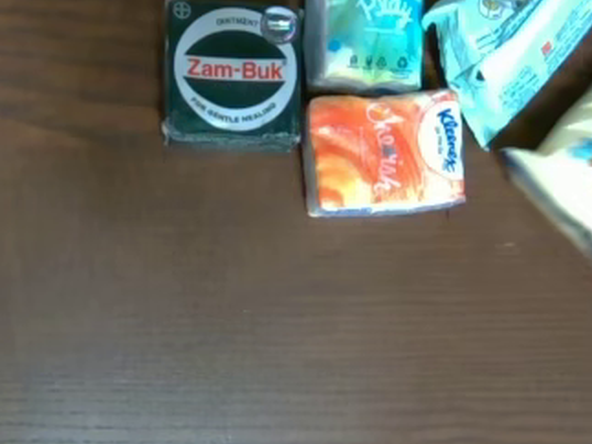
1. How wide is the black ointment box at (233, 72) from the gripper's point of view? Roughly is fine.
The real width of the black ointment box at (233, 72) is roughly 6 cm.
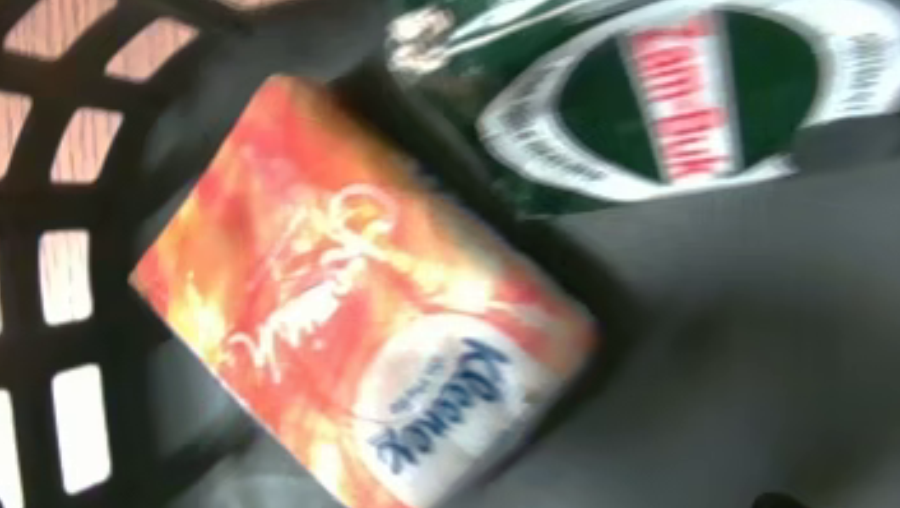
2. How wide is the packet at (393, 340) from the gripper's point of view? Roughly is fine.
The real width of the packet at (393, 340) is roughly 7 cm.
